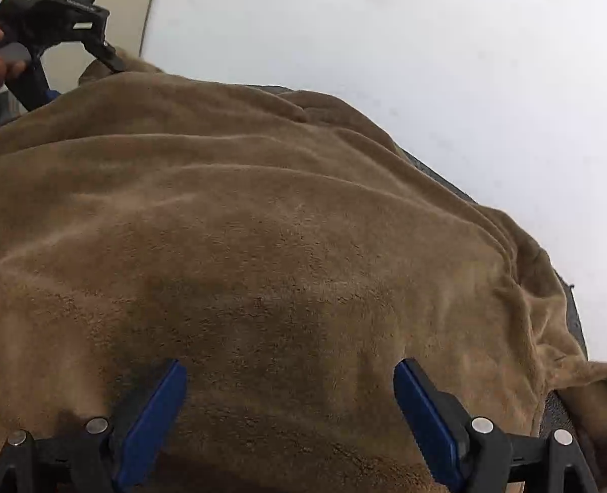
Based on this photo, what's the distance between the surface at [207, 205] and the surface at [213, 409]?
About 11.4 cm
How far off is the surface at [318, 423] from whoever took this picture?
About 11.6 cm
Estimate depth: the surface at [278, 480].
About 9.4 cm
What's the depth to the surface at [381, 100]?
About 59.1 cm
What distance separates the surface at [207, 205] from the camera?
About 17.7 cm
